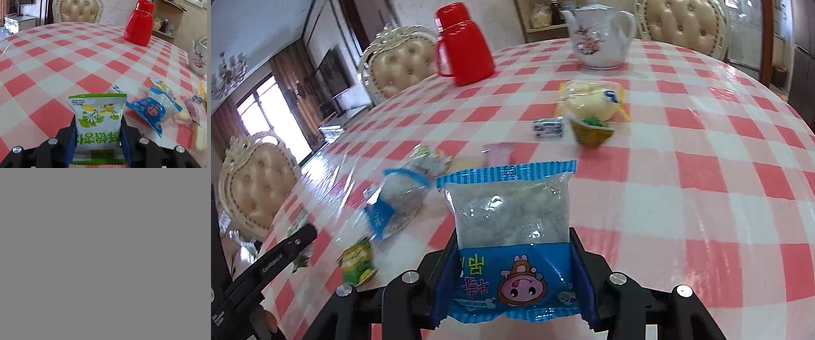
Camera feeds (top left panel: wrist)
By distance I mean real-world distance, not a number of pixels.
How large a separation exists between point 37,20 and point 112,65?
2923 mm

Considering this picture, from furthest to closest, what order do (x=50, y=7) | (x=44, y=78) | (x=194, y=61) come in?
(x=50, y=7) → (x=194, y=61) → (x=44, y=78)

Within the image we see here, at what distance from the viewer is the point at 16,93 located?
187mm

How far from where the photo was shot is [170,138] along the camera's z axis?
0.587 feet

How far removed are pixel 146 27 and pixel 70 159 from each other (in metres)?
0.60

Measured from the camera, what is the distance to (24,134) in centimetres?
13.5

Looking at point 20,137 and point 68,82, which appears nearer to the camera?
point 20,137

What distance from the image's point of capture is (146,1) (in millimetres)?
466

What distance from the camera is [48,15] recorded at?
2072 millimetres

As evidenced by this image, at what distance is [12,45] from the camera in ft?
1.12

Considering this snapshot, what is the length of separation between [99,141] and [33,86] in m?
0.18

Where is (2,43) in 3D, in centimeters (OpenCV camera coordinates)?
(-39.8, -16.7, 34.8)

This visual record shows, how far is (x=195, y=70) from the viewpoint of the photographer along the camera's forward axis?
1.530 ft

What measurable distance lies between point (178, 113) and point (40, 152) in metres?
0.23

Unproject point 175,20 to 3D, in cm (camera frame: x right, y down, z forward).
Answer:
(82.9, -73.0, 110.6)

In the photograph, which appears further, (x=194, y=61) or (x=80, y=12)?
(x=80, y=12)

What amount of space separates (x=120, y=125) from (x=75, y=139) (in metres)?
0.04

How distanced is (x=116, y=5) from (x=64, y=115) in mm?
1374

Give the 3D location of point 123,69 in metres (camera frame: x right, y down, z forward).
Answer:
(0.054, -0.041, 0.335)

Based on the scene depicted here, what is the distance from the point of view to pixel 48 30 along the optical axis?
1.721ft

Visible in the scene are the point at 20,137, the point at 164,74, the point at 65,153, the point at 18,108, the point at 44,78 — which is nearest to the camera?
the point at 65,153

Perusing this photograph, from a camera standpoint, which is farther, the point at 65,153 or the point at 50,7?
the point at 50,7

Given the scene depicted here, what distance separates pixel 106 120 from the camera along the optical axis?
0.349 ft
